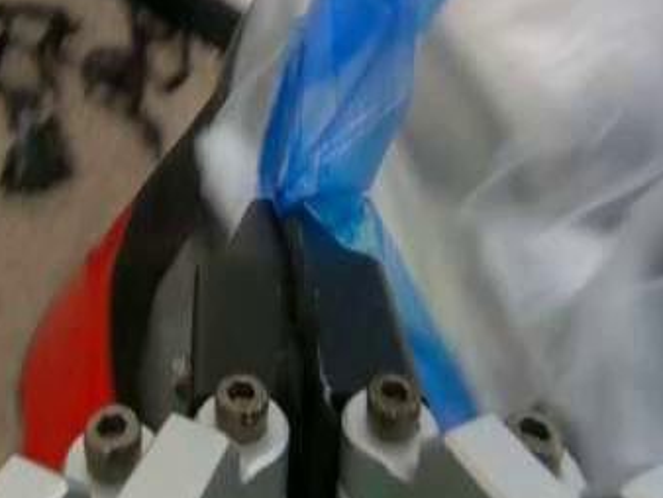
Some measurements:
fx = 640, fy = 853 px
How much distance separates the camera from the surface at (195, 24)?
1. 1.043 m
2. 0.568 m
2. 0.568 m

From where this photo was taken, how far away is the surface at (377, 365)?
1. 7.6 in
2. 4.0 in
2. 4.0 in

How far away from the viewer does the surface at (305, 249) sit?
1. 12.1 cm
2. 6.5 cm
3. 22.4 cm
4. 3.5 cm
1. 12.1 cm

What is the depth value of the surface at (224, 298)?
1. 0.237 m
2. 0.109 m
2. 0.109 m

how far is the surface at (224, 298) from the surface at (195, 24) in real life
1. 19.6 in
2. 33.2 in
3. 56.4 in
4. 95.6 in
1. 19.6 in

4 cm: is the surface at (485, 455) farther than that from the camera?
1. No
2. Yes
2. Yes

